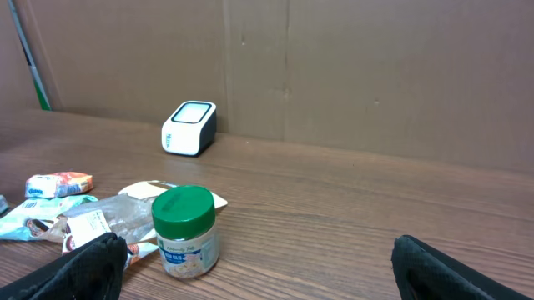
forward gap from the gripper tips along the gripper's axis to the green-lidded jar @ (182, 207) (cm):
16.2
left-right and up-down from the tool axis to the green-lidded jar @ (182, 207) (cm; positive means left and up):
8.8, -10.3
